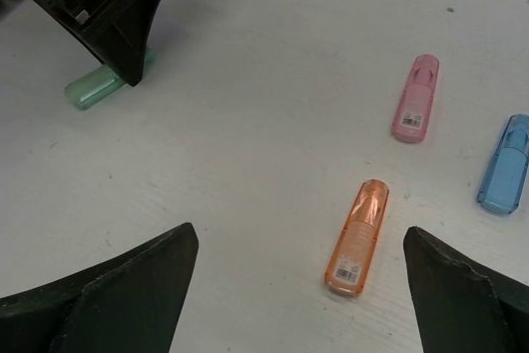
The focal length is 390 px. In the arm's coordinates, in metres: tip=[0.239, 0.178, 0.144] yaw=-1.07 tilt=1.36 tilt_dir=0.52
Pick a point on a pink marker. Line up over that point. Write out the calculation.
Pink marker: at (416, 102)
Spot straight below the gripper: (322, 303)
Gap right in the picture ~ 0.076 m
Gap up in the picture ~ 0.151 m
Picture right, in the arm's axes = (cos(yaw), sin(yaw)) = (cos(-1.07), sin(-1.07)) = (0.480, -0.877)
Picture up, in the arm's axes = (-sin(yaw), cos(yaw)) = (0.877, 0.480)
Move = gap right * picture right + gap up * picture up = 0.076 * (0.480, -0.877) + 0.151 * (0.877, 0.480) = (0.169, 0.006) m
New position = tip + move = (0.239, 0.178) + (0.169, 0.006) = (0.408, 0.184) m
Length of the move = sqrt(0.169**2 + 0.006**2) = 0.169 m
Lined up before the move (within 0.02 m)? 0.169 >= 0.02, so no
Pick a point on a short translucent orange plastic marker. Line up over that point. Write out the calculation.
Short translucent orange plastic marker: at (345, 276)
Spot straight below the gripper: (322, 303)
Gap right in the picture ~ 0.016 m
Gap up in the picture ~ 0.014 m
Picture right, in the arm's axes = (cos(yaw), sin(yaw)) = (cos(-1.07), sin(-1.07)) = (0.480, -0.877)
Picture up, in the arm's axes = (-sin(yaw), cos(yaw)) = (0.877, 0.480)
Move = gap right * picture right + gap up * picture up = 0.016 * (0.480, -0.877) + 0.014 * (0.877, 0.480) = (0.020, -0.007) m
New position = tip + move = (0.239, 0.178) + (0.020, -0.007) = (0.259, 0.171) m
Length of the move = sqrt(0.020**2 + (-0.007)**2) = 0.021 m
Lined up before the move (within 0.02 m)? 0.021 >= 0.02, so no
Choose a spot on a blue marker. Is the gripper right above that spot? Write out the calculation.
Blue marker: at (502, 184)
Spot straight below the gripper: (322, 303)
Gap right in the picture ~ 0.128 m
Gap up in the picture ~ 0.078 m
Picture right, in the arm's axes = (cos(yaw), sin(yaw)) = (cos(-1.07), sin(-1.07)) = (0.480, -0.877)
Picture up, in the arm's axes = (-sin(yaw), cos(yaw)) = (0.877, 0.480)
Move = gap right * picture right + gap up * picture up = 0.128 * (0.480, -0.877) + 0.078 * (0.877, 0.480) = (0.130, -0.075) m
New position = tip + move = (0.239, 0.178) + (0.130, -0.075) = (0.369, 0.103) m
Length of the move = sqrt(0.130**2 + (-0.075)**2) = 0.150 m
Lined up (within 0.02 m)? 0.150 >= 0.02, so no
